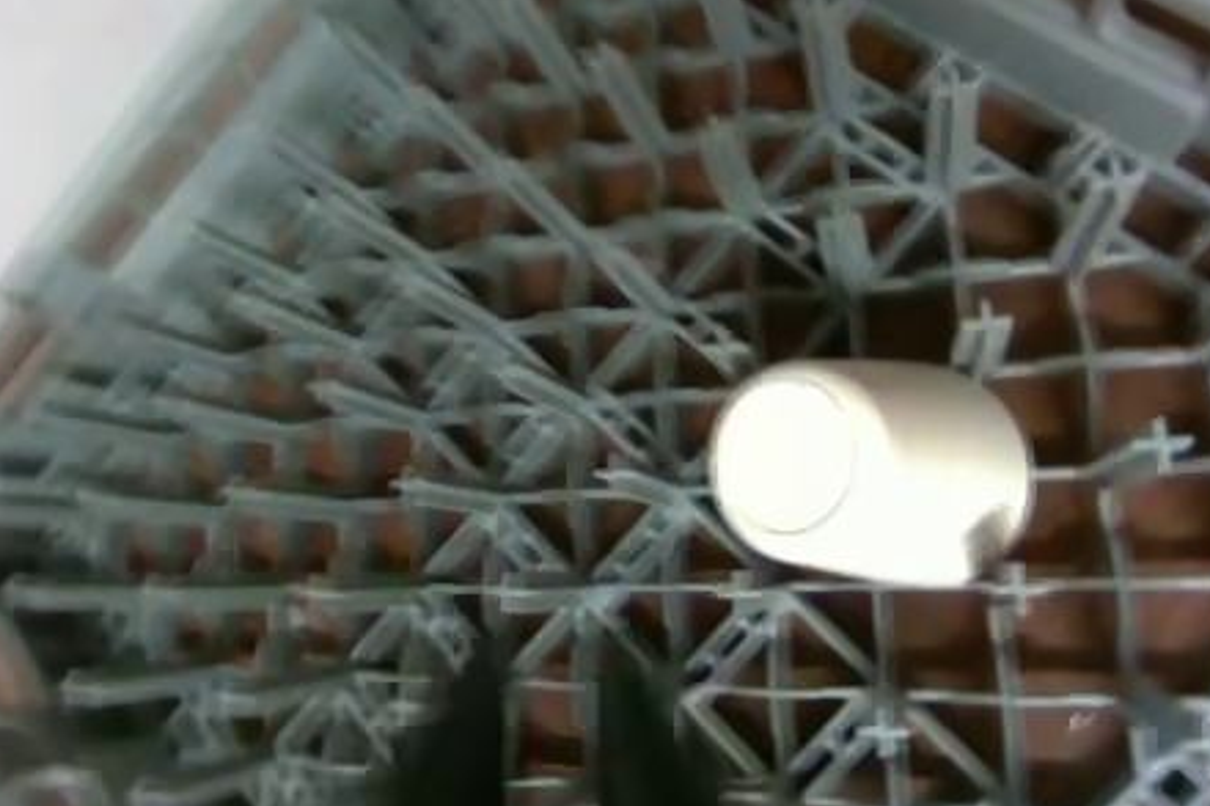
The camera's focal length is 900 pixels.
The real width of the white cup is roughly six centimetres.
